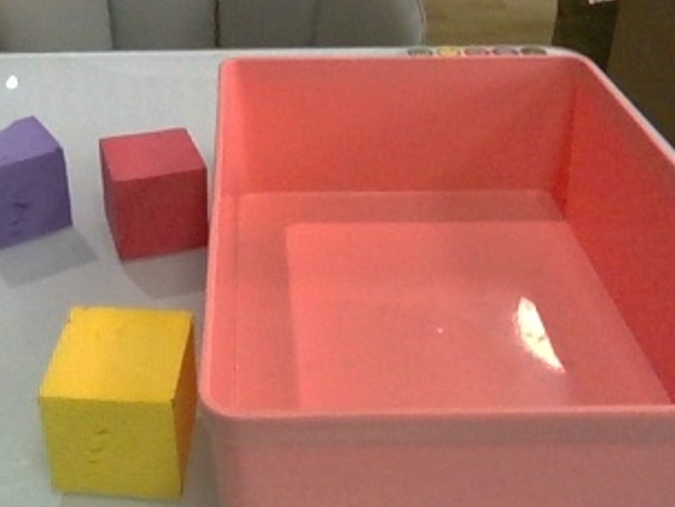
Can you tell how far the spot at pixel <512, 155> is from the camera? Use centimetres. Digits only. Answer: 62.6
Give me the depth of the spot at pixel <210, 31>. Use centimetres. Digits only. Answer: 105.4
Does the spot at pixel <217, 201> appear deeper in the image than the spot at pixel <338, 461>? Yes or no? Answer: Yes
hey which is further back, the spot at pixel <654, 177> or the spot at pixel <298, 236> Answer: spot at pixel <298, 236>
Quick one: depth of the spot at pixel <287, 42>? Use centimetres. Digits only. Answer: 103.3
